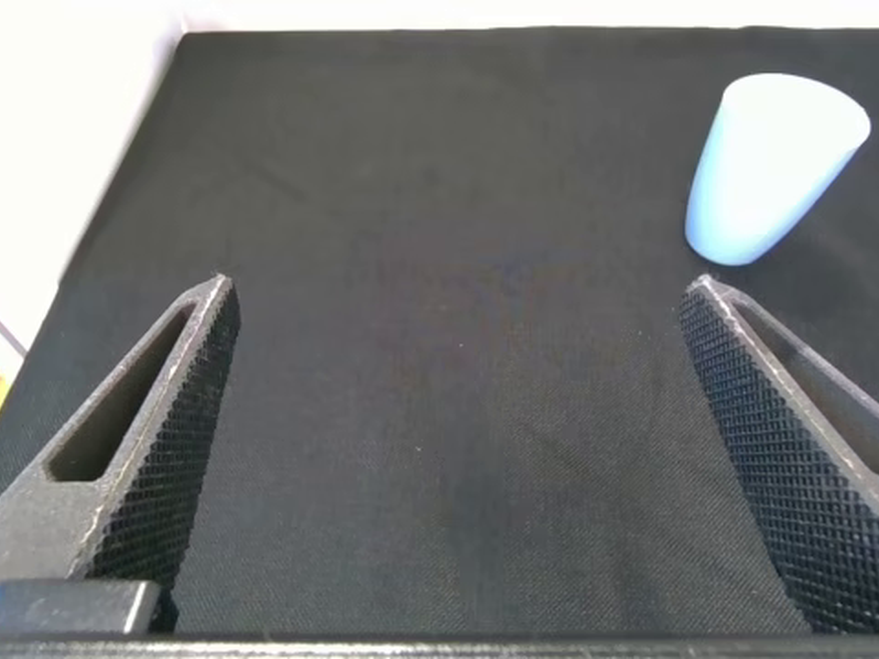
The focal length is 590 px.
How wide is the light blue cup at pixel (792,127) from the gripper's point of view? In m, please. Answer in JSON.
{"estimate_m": 0.072}
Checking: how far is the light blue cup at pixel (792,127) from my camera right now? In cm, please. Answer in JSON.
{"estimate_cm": 35.8}
